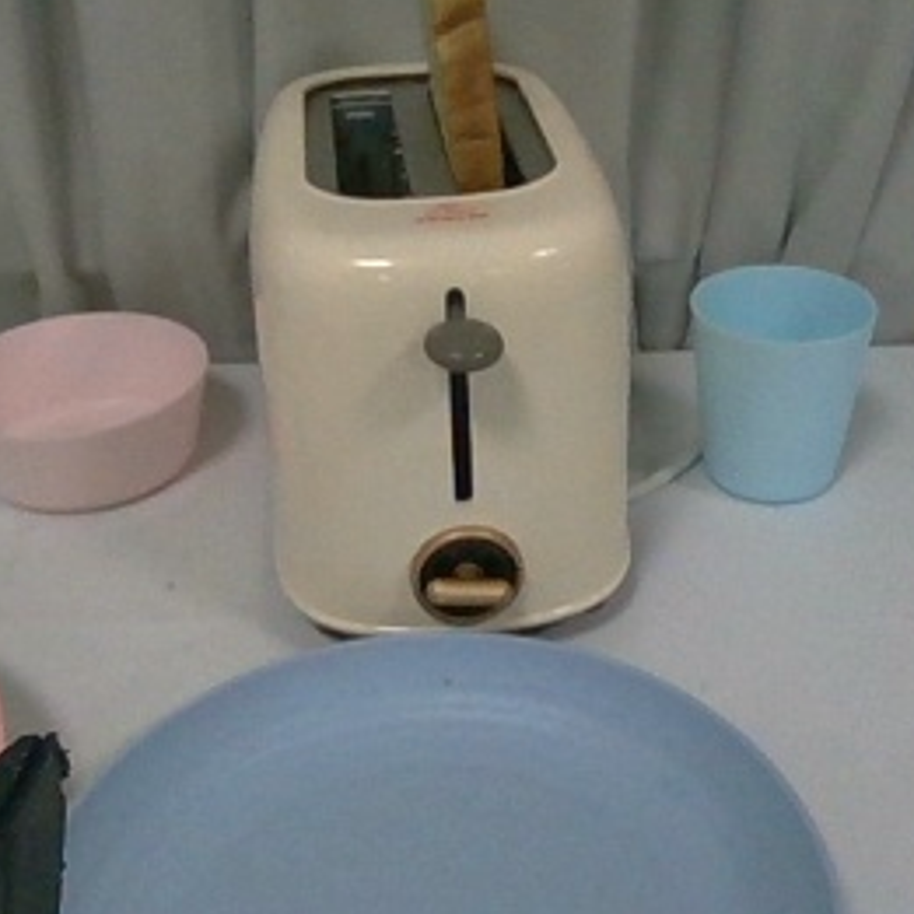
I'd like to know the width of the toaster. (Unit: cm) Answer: ~12.6 centimeters
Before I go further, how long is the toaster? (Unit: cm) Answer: ~19.9 centimeters
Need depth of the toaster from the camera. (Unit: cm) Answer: ~44.6 centimeters
